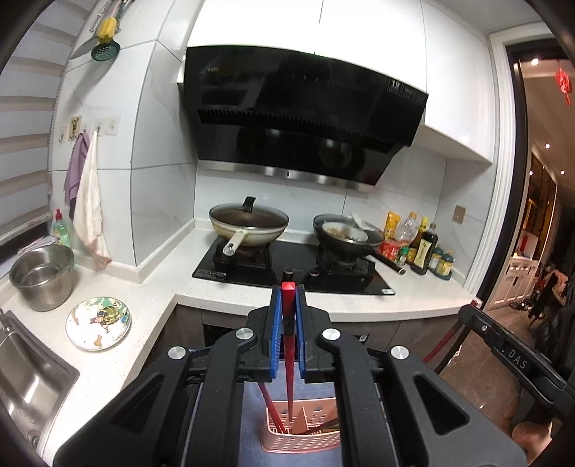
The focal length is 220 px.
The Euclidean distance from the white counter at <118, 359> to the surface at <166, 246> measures 52.8 cm.
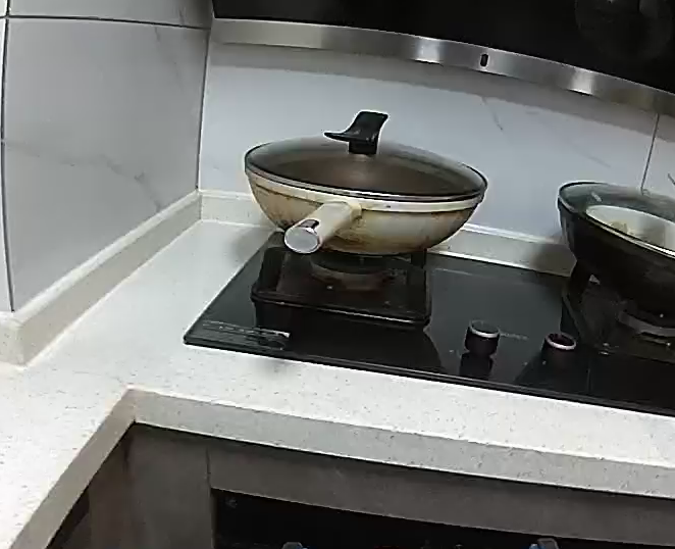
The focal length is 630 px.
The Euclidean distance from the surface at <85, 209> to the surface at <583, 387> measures 63.7 cm.
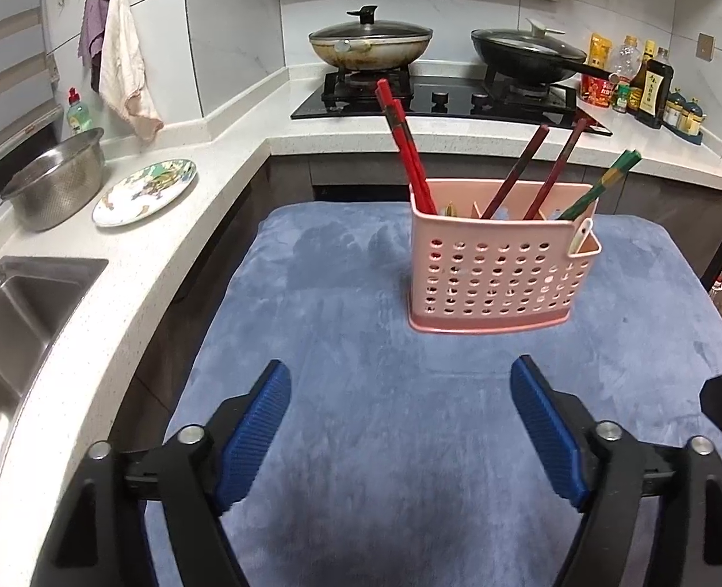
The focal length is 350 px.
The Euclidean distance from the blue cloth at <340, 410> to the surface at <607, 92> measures 117.2 cm.
